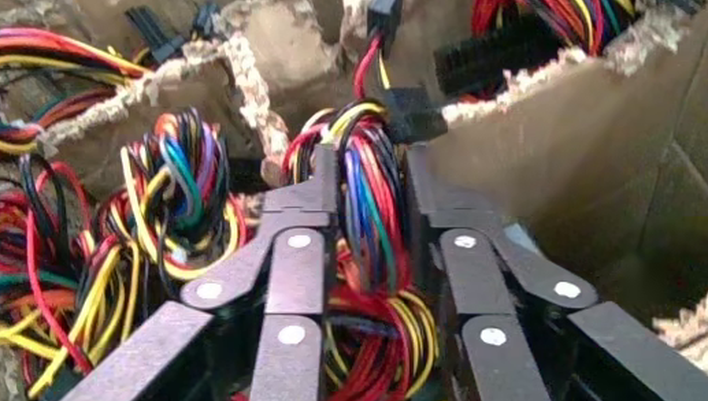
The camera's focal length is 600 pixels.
Q1. How far away does the surface at [553, 193] sit from the point where this was shot?
A1. approximately 27.3 cm

Q2. I want to know how far the surface at [603, 197] is from the camera.
A2. approximately 29.3 cm

Q3. what's the real distance the surface at [407, 303] to the surface at [456, 15]
A3. approximately 12.9 cm

Q4. How far from the camera would you say the surface at [218, 59] is?
A4. approximately 23.7 cm

Q5. depth from camera for the surface at [456, 15]
A5. approximately 26.2 cm

Q6. What's the depth to the surface at [407, 303]?
A6. approximately 22.2 cm

